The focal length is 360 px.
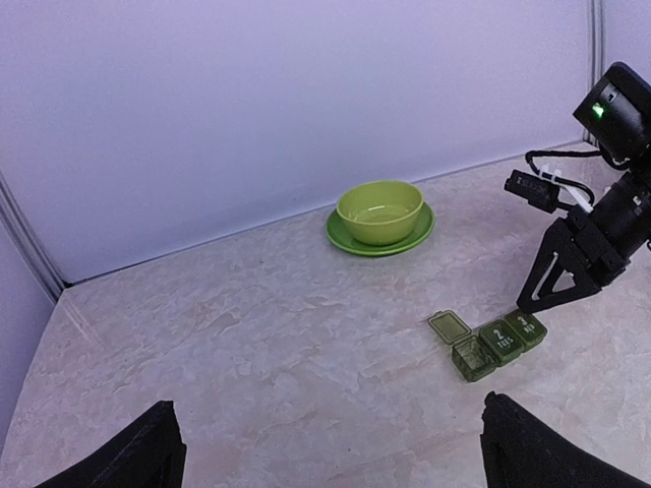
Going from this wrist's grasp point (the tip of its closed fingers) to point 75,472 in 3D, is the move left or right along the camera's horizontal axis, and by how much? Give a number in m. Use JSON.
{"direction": "left", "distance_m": 0.055}

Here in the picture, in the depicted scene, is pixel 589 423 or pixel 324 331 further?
pixel 324 331

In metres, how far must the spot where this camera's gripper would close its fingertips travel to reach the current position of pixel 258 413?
0.239

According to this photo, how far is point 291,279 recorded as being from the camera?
45.1cm

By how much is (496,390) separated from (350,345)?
0.489 feet

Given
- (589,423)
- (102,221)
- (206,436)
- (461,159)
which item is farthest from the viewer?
(461,159)

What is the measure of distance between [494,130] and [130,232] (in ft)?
2.276

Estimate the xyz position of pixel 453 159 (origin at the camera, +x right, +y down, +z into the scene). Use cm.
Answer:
(23.6, -15.9, 63.0)

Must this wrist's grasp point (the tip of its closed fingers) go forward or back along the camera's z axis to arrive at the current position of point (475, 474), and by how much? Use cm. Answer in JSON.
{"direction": "forward", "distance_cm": 12.2}

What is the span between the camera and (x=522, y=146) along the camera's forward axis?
0.652 metres

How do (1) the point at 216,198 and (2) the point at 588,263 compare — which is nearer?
(2) the point at 588,263

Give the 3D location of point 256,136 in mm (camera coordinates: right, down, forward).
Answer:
(-107, -166, 530)

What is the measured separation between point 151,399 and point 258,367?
126mm

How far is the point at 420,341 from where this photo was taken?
1.096 ft

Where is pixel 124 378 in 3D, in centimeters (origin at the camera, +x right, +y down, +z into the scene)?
(-23.5, 15.6, 35.2)

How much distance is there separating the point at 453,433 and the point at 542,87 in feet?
2.184

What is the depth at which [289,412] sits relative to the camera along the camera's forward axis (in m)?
0.297

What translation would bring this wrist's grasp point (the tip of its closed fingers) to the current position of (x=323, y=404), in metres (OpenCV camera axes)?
(-0.004, 0.091, 0.204)

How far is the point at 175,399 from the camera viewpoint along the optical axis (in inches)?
12.73

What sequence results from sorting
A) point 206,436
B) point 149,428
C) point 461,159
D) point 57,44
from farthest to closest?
point 461,159
point 57,44
point 206,436
point 149,428

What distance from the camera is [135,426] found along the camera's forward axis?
0.074 metres

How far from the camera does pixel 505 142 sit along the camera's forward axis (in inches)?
25.08

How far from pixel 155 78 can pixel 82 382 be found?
42.6 centimetres

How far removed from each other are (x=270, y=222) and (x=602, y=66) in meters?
0.790

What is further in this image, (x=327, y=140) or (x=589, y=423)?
(x=327, y=140)

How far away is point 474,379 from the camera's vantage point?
0.918 ft

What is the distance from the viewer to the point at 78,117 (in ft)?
1.429
